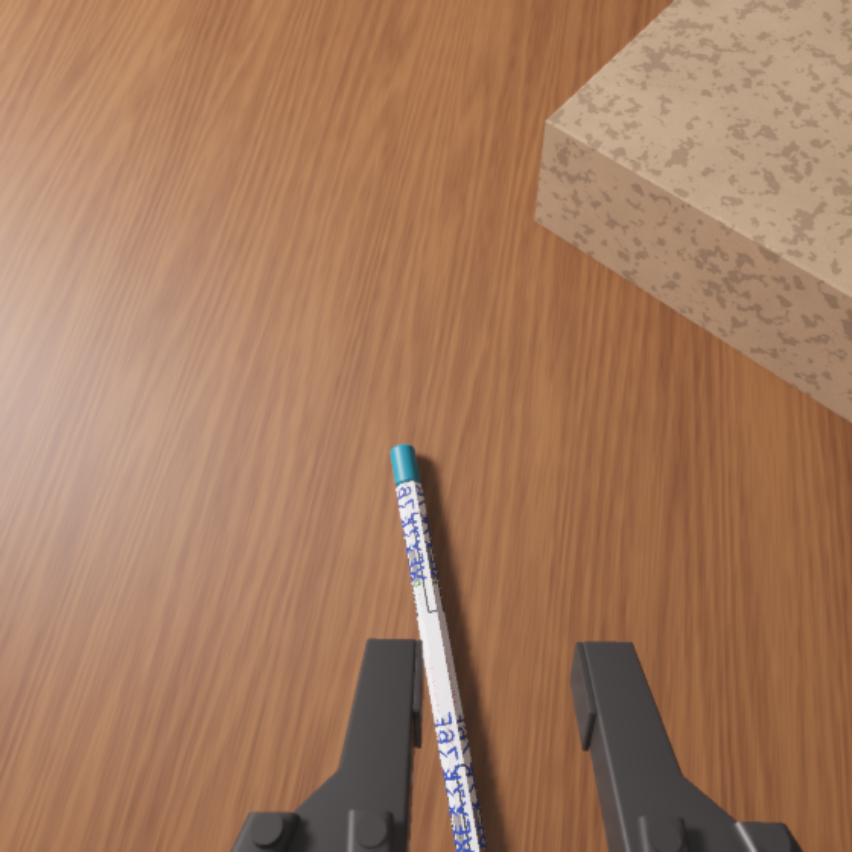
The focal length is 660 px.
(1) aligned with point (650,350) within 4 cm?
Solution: Nope.
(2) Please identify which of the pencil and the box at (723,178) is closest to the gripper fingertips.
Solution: The pencil.
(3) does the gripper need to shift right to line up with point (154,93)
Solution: Nope.
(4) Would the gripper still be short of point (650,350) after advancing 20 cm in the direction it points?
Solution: Nope.
